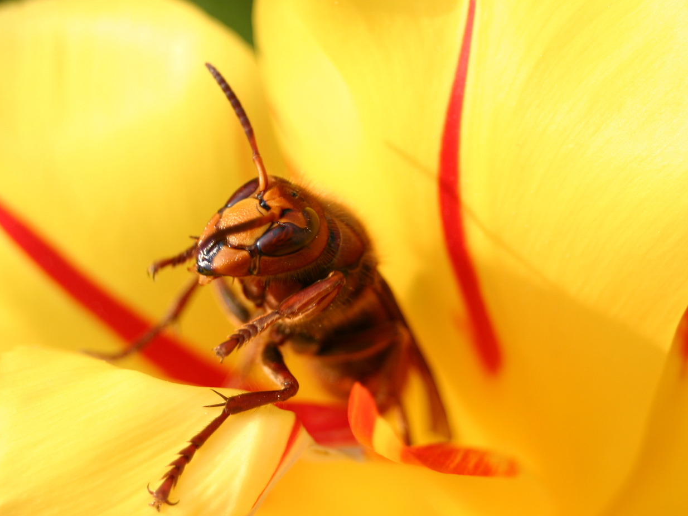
(1) So how far away from us is the orange-brown insect body located at (298,300) in this picture, in centimetres? Reply in plain English.
Solution: The camera is separated from the orange-brown insect body located at (298,300) by 9.1cm.
(2) Distance from camera to the surface at (403,287): does it exceed 8cm?
Solution: Yes.
(3) Can you tell how far the surface at (61,469) is from the camera, in centimetres? Reply in plain English.
Solution: The surface at (61,469) appears at a camera distance of 8.3cm.
(4) Quick check: how far is the surface at (252,96) from the orange-brown insect body located at (298,300), in centimetres? Reply in plain English.
Solution: The surface at (252,96) and the orange-brown insect body located at (298,300) are 2.6cm apart.
(5) Estimate how far from the lens the surface at (252,96) is. I need it in centimetres. Reply in plain English.
Solution: The depth at the surface at (252,96) is 11.3cm.
(6) What's the distance from my viewpoint to the surface at (101,326), in centimetres? Reply in plain English.
Solution: The range from the camera to the surface at (101,326) is 11.2cm.
